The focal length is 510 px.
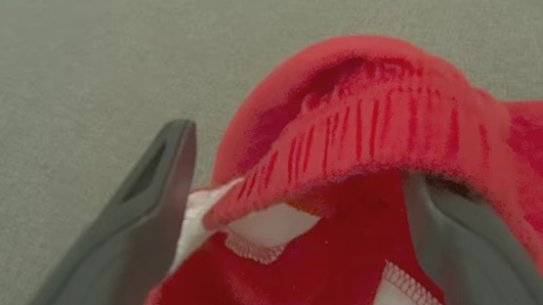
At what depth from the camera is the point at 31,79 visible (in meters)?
0.380

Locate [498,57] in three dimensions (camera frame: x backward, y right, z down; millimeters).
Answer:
(-292, 138, -58)

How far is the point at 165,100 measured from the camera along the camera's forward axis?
0.330 metres

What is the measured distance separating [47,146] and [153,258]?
0.899ft

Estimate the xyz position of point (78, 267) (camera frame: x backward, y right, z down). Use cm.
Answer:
(-7.7, -2.8, 1.7)

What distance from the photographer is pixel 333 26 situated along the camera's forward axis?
1.128 ft

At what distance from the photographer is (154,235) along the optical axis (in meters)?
0.088

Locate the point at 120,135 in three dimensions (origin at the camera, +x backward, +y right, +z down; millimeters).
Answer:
(-322, -93, -11)

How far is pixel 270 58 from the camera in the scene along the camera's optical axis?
1.094 feet

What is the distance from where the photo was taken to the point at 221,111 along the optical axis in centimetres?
31.4

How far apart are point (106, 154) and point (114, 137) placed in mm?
12

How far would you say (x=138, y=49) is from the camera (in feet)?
1.223

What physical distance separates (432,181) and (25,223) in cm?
27.4

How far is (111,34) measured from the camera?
0.394 m

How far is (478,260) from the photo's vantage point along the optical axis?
0.074 m
